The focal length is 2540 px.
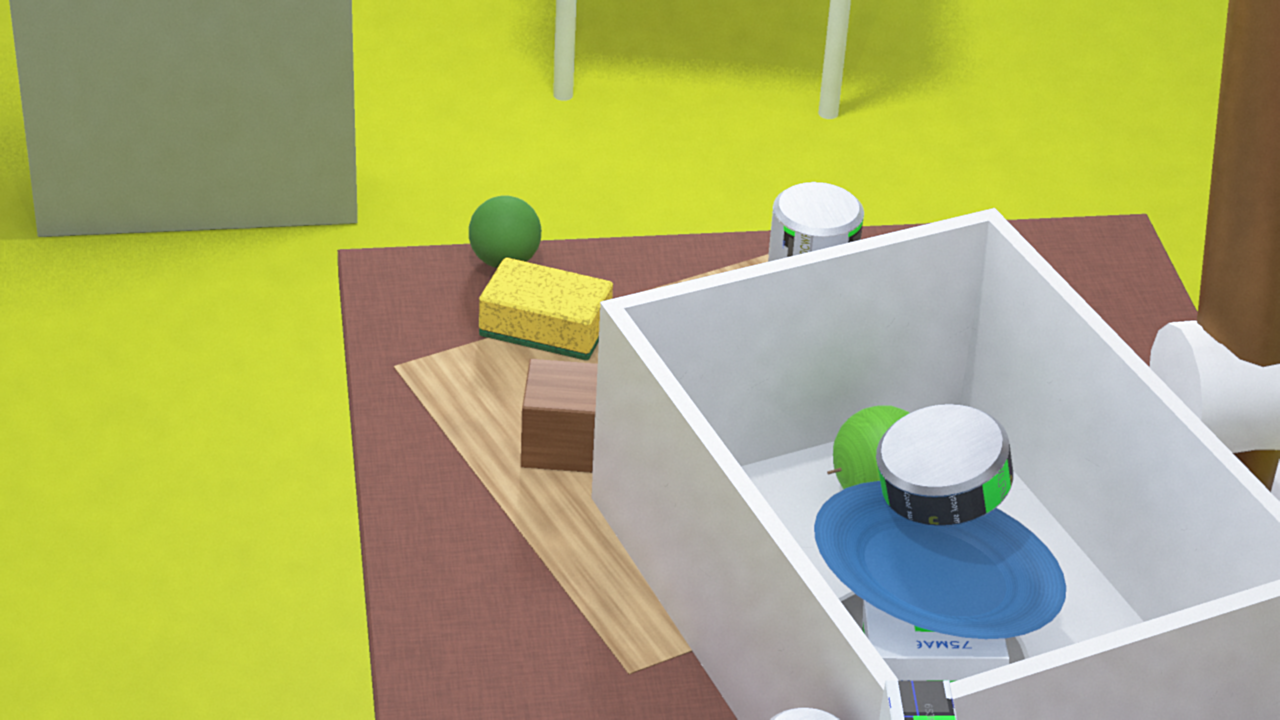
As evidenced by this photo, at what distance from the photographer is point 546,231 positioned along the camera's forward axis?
3.364 m

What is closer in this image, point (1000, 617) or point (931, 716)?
point (931, 716)

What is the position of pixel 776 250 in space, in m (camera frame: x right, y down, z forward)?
(0.099, -0.080, 1.847)

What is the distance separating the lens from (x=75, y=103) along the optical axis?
318.0 centimetres

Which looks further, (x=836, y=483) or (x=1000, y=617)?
(x=836, y=483)

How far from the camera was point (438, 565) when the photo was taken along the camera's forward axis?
170.1cm

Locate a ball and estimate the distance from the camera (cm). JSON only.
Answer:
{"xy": [504, 230], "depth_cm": 193.1}

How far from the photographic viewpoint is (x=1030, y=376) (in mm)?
1748

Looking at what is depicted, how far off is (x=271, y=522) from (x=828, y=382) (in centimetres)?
125.1

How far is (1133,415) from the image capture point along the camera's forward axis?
1637 millimetres

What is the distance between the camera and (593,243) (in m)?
2.002

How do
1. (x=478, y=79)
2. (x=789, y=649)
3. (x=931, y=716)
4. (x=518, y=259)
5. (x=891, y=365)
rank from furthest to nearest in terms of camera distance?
(x=478, y=79) > (x=518, y=259) > (x=891, y=365) > (x=789, y=649) > (x=931, y=716)

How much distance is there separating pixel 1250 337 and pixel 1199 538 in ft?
0.484

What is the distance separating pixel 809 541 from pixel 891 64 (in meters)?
2.101

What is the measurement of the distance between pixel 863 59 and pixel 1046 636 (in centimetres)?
217.2

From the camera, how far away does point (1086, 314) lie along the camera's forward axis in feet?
5.479

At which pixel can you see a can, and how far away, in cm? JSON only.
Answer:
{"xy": [945, 465], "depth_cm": 160.0}

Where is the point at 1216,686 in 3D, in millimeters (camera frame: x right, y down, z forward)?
(339, 192, 1492)

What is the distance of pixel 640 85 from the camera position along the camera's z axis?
3662mm
